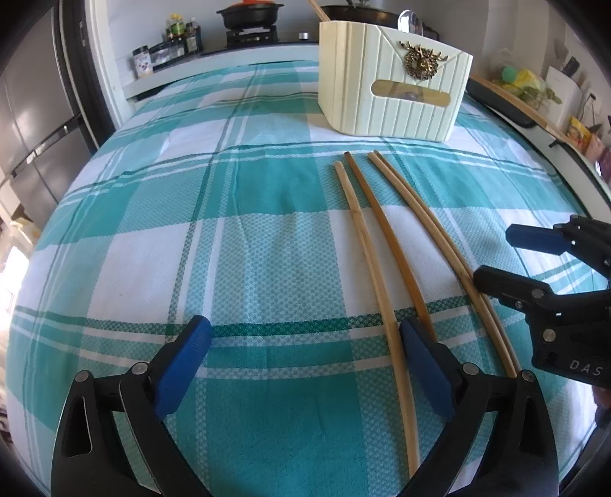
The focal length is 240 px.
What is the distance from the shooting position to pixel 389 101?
7.51 inches

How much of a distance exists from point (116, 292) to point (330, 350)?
0.467 feet

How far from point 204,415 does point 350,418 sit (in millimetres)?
68

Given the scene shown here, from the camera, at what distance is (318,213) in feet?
0.517

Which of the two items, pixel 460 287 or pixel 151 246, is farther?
pixel 151 246

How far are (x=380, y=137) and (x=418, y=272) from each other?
170 millimetres

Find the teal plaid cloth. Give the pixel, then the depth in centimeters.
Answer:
(183,237), 14.7 centimeters

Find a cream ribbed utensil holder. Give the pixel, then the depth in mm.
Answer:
(382, 114), 204 mm

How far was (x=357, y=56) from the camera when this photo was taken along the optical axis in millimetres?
153

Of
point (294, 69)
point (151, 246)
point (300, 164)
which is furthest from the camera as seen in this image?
point (294, 69)

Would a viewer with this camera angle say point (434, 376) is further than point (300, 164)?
No

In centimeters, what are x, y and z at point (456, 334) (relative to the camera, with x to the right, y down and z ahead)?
(8.5, 4.5, 10.5)

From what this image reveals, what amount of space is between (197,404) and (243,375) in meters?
0.029

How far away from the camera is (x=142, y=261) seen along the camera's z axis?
13.6 centimetres

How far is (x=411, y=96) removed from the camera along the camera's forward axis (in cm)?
18.5

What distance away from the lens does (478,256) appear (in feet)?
0.449

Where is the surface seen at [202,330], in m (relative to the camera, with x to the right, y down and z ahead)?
(-0.048, 0.036, 0.099)

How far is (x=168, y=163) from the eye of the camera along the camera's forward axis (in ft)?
0.670

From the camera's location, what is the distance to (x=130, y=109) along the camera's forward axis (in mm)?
496
